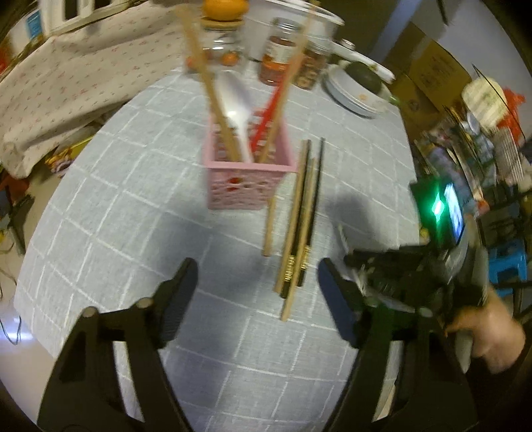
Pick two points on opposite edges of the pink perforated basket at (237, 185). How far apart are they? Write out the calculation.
Physical size ≈ 7.5 cm
Edge pixels: (203, 164), (295, 165)
Size in pixels = √((295 − 203)² + (165 − 164)²) = 92 px
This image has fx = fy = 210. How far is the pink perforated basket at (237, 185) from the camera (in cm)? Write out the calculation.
Distance from the camera = focal length × physical size ÷ size in pixels = 210 × 7.5 ÷ 92 = 17.1 cm
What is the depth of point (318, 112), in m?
0.364
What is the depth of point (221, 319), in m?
0.195
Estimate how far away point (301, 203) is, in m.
0.269
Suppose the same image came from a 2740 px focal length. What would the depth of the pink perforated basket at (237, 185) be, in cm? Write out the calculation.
Distance from the camera = focal length × physical size ÷ size in pixels = 2740 × 7.5 ÷ 92 = 223.4 cm
